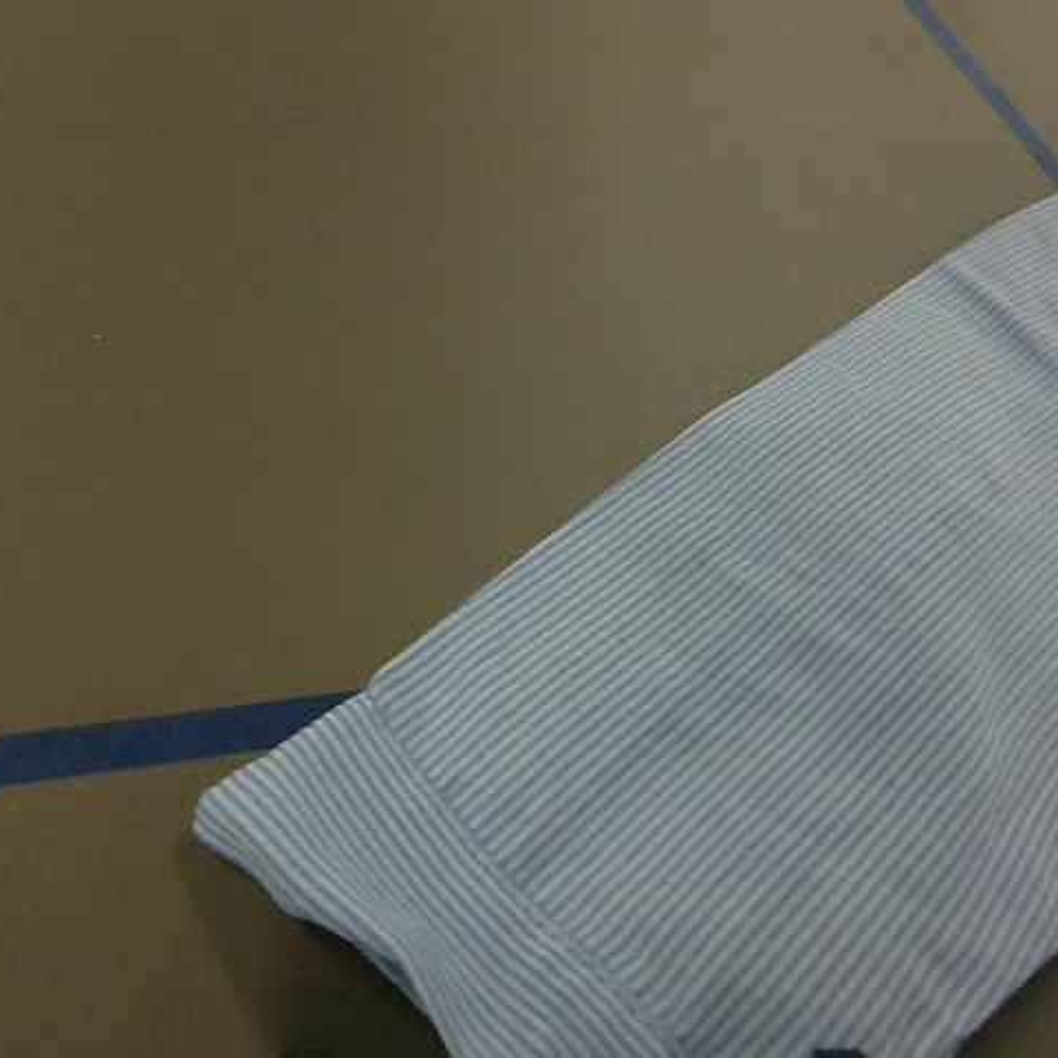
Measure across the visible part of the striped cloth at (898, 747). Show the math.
True span ≈ 13.8 cm
Edges: (671, 445), (1052, 950)
Apparent span = sqrt((1052 - 671)^2 + (950 - 445)^2) = 633 px
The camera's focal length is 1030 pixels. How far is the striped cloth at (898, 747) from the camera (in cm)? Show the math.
Depth = focal length * true span / apparent span = 1030 * 13.8 / 633 = 22.5 cm
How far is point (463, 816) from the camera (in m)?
0.192
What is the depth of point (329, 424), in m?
0.245
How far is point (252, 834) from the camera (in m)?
0.180
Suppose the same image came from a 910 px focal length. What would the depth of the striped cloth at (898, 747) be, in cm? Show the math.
Depth = focal length * true span / apparent span = 910 * 13.8 / 633 = 19.8 cm
